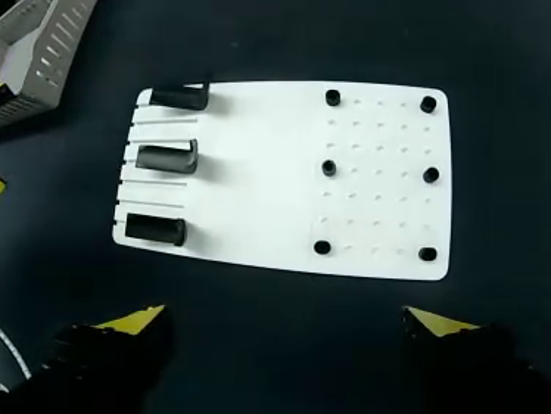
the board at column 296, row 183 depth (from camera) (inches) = 10
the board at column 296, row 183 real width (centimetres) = 16
